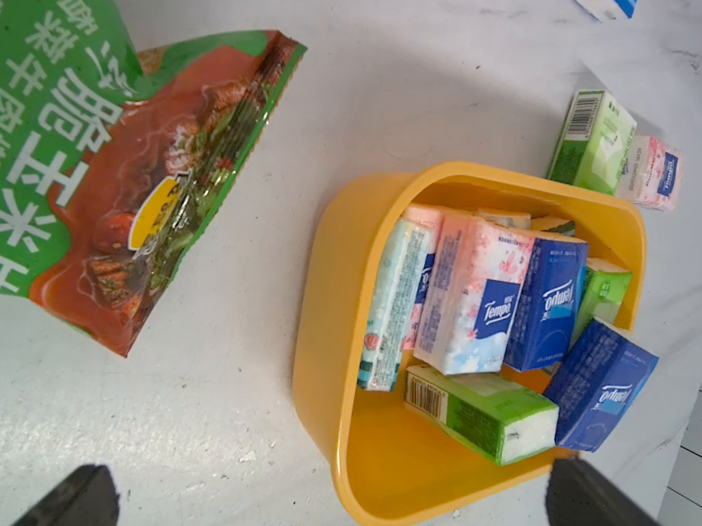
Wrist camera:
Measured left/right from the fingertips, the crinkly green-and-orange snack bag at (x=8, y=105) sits 0.079 m to the left.
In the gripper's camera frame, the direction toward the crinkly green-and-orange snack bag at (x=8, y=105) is up.
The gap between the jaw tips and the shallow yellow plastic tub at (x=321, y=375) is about 0.112 m.
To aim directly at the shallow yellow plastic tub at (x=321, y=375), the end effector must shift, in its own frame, down.
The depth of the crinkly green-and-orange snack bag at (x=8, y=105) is 0.117 m.
